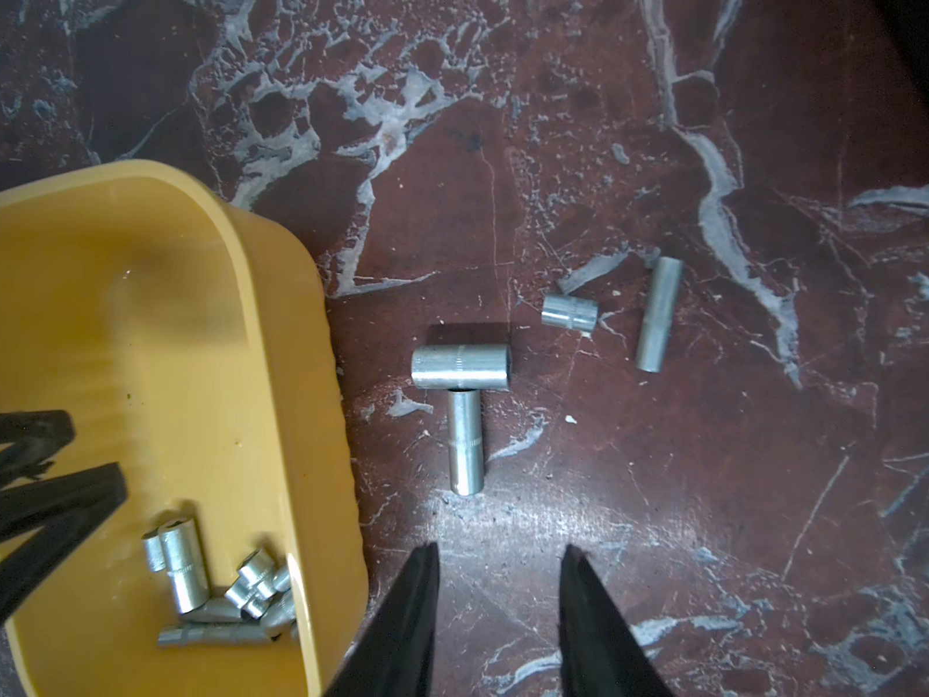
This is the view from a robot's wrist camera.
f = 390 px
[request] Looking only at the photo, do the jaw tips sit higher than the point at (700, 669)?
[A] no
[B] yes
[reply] [B]
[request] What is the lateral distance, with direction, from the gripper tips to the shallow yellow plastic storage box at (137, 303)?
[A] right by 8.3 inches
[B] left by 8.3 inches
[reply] [B]
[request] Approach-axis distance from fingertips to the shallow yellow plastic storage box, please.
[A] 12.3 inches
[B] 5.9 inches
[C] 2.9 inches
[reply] [B]
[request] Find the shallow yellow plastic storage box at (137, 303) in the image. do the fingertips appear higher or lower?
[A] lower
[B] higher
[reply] [A]
